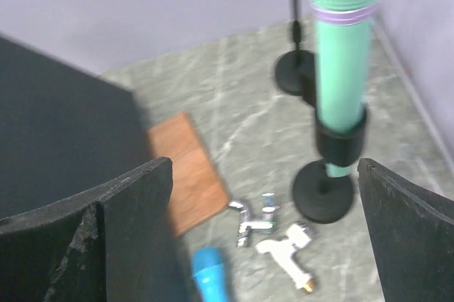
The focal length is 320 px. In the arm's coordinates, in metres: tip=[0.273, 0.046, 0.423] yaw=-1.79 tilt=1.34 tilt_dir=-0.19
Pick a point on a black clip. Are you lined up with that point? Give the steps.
Black clip: pixel (340, 142)
Going straight down, the gripper lands at: (308, 249)
Offset right in the image ≈ 0.043 m
Offset up in the image ≈ 0.046 m
Image right, in the arm's axes = (cos(yaw), sin(yaw)) = (cos(-1.79), sin(-1.79)) = (-0.217, -0.976)
Image up, in the arm's axes = (-sin(yaw), cos(yaw)) = (0.976, -0.217)
Move = offset right · image right + offset up · image up = 0.043 · (-0.217, -0.976) + 0.046 · (0.976, -0.217) = (0.036, -0.052) m
Target = tip + move = (0.273, 0.046) + (0.036, -0.052) = (0.309, -0.006) m
Length of the move = √(0.036² + (-0.052)²) = 0.063 m
Lined up (within 0.02 m)? 0.063 ≥ 0.02, so no
